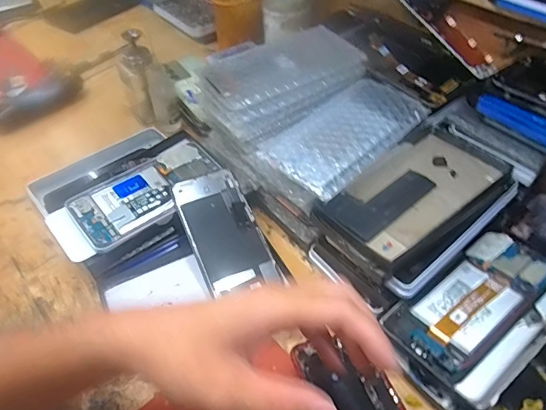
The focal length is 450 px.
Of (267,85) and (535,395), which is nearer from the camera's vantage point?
(535,395)

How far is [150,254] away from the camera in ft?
1.522

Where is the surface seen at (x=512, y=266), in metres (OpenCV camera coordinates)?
(0.218, 0.056, 0.407)

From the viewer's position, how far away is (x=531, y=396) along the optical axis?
351 millimetres

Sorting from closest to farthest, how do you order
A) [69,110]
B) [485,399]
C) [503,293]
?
[485,399] → [503,293] → [69,110]

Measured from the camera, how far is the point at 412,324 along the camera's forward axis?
0.380 metres

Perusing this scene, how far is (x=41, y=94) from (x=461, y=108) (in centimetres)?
59.1

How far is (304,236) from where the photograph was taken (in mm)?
468

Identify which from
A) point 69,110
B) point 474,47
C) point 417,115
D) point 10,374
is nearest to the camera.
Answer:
point 10,374

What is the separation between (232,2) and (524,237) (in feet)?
1.831

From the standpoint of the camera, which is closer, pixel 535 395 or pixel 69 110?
pixel 535 395

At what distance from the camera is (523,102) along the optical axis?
409 millimetres

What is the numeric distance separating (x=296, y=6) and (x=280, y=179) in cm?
33.3

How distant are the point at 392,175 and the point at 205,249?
0.653 ft

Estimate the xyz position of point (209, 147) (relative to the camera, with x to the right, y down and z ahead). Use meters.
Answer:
(-0.075, -0.068, 0.529)

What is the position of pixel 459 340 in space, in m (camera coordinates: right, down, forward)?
(0.152, 0.110, 0.363)

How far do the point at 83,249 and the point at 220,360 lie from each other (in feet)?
0.802

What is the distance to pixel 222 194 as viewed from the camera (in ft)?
1.543

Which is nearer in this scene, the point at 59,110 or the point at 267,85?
the point at 267,85

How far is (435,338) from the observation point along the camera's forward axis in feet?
1.208

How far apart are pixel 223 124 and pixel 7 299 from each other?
0.905ft

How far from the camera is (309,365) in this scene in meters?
0.369

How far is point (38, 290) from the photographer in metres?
0.443
